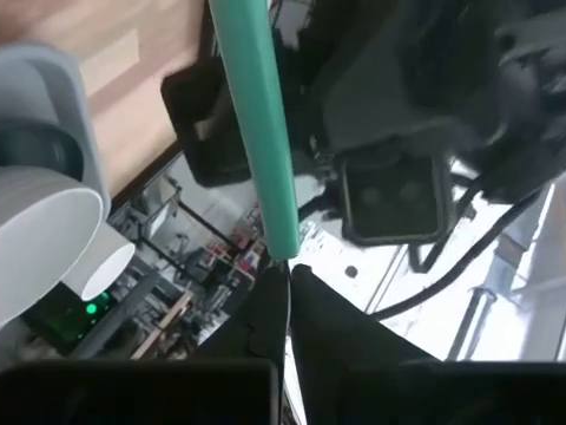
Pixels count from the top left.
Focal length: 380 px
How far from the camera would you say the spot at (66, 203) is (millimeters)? The camera is 300mm from the spot at (66, 203).
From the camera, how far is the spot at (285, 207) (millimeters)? Estimated at 101mm.
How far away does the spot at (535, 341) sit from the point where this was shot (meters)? Its depth is about 3.425m.
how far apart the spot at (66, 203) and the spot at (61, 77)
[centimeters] It comes to 10.0cm.
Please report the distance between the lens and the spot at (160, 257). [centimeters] 315.3cm.
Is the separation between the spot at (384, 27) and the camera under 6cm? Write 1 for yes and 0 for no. 0
